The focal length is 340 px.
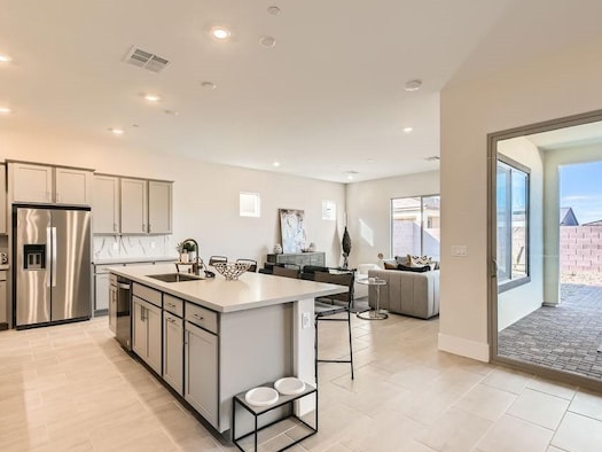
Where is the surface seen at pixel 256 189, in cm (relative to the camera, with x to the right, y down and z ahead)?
(-109, -87, 821)

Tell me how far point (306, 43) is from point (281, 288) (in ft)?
6.75

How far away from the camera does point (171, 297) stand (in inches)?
104

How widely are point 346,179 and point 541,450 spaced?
817 cm

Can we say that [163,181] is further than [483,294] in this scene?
Yes

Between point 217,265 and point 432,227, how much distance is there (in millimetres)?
7200

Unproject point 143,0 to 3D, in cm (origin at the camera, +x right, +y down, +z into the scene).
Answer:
(-109, -155, 233)

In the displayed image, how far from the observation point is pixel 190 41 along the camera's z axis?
285cm

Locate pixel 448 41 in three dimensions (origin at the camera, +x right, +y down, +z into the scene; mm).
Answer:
(1233, -1541, 2949)

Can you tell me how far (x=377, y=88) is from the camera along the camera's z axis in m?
3.84

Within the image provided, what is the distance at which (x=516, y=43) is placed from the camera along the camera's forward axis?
2988mm

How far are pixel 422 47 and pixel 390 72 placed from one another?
1.55 feet

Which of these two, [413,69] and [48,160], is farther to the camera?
[48,160]

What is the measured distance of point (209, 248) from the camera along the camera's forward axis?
23.7 feet

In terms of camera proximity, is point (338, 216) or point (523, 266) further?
point (338, 216)

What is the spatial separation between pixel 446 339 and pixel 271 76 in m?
3.40

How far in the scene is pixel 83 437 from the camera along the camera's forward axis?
85.0 inches

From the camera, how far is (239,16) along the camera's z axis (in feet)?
8.36

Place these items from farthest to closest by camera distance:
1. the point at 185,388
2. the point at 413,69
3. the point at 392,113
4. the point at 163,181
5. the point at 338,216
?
the point at 338,216 → the point at 163,181 → the point at 392,113 → the point at 413,69 → the point at 185,388

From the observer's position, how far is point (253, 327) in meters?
2.24

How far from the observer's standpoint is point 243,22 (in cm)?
262

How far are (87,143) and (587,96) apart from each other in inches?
257

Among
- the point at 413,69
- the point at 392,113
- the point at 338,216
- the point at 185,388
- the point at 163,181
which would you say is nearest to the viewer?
the point at 185,388
